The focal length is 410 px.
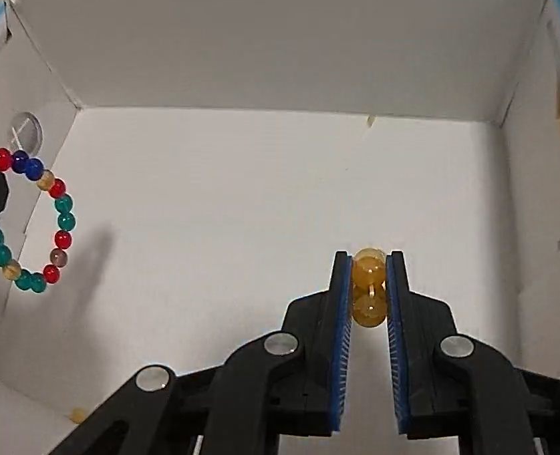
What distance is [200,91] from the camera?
0.264 metres

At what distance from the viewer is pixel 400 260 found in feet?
0.378

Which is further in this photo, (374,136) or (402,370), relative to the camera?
(374,136)

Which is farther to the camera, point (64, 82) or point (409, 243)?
point (64, 82)

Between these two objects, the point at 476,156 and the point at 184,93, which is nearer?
the point at 476,156

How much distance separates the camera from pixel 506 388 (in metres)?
0.060

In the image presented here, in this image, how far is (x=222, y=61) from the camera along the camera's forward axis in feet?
0.772

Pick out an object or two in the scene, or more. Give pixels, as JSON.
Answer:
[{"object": "yellow bead bracelet", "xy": [368, 294]}]

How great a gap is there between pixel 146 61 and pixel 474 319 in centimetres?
24.9

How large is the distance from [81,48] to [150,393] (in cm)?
25.6

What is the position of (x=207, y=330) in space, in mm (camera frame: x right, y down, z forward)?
(-40, 55, 215)

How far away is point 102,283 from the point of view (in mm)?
239

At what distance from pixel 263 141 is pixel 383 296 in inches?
6.58

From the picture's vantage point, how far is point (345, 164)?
24.1 cm

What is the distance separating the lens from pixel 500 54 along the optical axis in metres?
0.181

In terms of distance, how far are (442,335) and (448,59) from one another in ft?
0.558

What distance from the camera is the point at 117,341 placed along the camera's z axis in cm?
22.2

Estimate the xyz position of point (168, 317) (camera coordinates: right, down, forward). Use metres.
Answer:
(-0.064, 0.051, 0.223)
